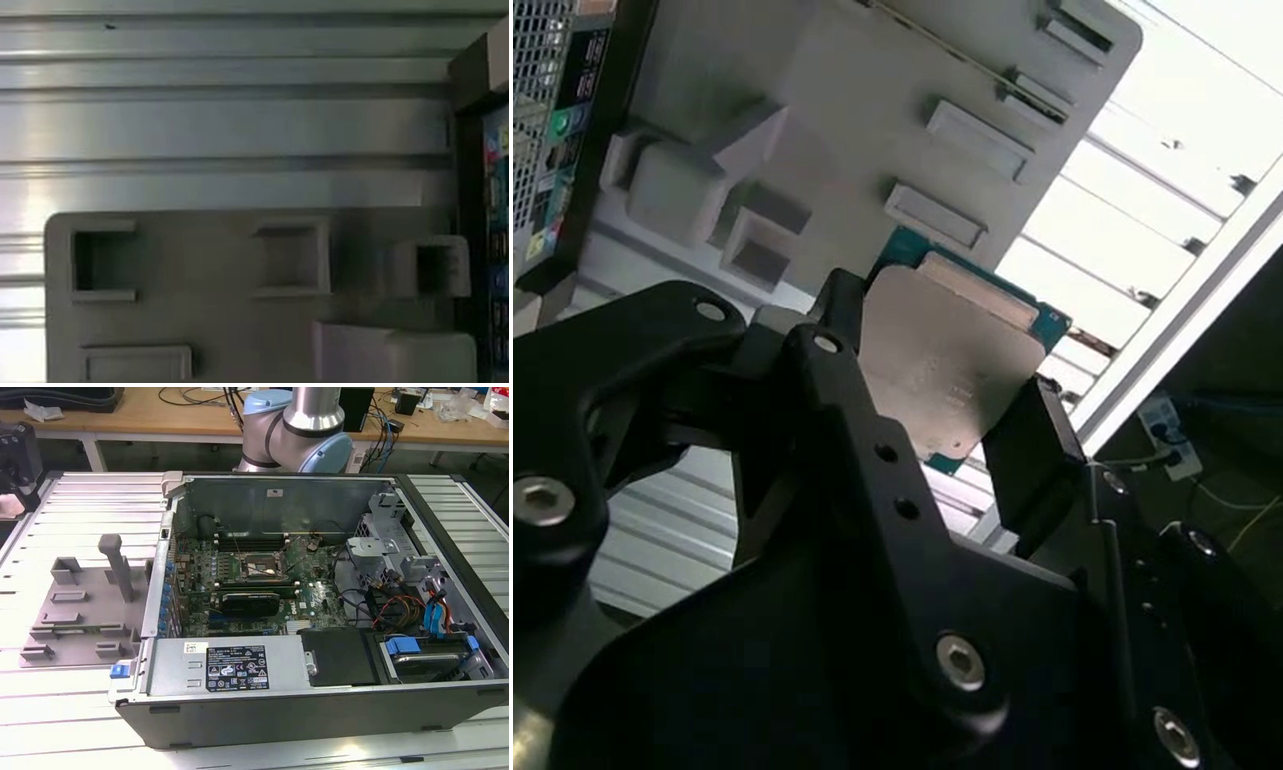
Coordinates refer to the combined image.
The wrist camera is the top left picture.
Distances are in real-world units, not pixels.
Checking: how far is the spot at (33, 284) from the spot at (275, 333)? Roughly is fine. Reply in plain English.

I get 130 mm.

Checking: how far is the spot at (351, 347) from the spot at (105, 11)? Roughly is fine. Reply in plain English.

I get 220 mm.

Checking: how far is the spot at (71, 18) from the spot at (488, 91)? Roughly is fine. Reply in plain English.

I get 217 mm.

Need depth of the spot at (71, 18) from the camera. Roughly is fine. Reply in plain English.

Its depth is about 390 mm.

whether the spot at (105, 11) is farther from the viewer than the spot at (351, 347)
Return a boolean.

true

